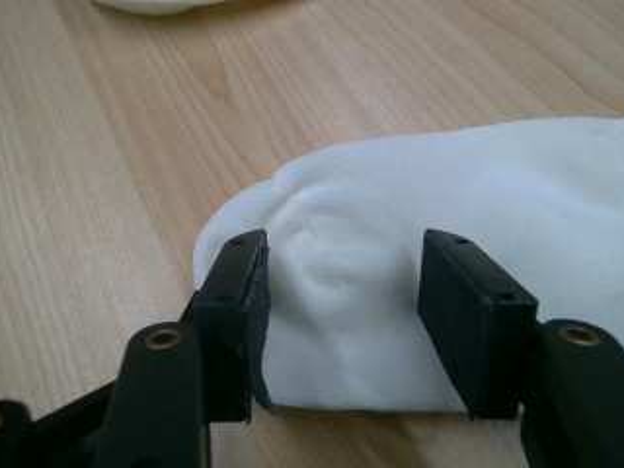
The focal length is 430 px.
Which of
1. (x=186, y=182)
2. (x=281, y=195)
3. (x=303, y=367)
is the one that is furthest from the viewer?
(x=186, y=182)

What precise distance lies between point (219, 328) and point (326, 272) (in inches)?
1.44

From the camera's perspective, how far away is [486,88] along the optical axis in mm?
146

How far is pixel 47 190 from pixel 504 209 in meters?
0.13

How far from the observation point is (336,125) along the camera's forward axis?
0.14 meters

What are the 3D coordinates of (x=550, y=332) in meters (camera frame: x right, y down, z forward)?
(0.037, 0.015, 0.065)

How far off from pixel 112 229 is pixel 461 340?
0.10 m

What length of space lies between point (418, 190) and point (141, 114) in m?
0.10

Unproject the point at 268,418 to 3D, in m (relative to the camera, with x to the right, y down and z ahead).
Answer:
(-0.010, 0.044, 0.100)

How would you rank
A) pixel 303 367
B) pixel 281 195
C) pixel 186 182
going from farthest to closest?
pixel 186 182, pixel 281 195, pixel 303 367

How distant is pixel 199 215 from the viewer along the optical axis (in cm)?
12.5

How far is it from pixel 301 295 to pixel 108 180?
0.08 meters

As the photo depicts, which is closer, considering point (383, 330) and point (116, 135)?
point (383, 330)

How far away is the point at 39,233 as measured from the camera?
0.12 meters

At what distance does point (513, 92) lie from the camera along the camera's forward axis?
14.5 centimetres

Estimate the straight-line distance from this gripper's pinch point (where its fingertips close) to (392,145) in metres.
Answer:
0.04

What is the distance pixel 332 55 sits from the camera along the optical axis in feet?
0.50

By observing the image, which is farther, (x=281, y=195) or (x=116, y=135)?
(x=116, y=135)

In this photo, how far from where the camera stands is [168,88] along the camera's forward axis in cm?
14.7

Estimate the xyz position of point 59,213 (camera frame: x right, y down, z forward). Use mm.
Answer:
(-76, -6, 126)

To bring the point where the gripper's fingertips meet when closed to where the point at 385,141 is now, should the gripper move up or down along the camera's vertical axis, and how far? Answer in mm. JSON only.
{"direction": "up", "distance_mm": 33}

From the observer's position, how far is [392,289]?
95 mm

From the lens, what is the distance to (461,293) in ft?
0.24

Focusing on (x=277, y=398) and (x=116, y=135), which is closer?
(x=277, y=398)

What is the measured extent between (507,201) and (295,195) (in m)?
0.05

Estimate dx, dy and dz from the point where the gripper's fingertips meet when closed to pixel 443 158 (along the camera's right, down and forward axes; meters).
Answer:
(0.028, -0.027, 0.003)

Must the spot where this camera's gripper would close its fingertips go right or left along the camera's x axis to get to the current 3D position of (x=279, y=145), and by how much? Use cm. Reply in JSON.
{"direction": "left", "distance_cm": 1.8}
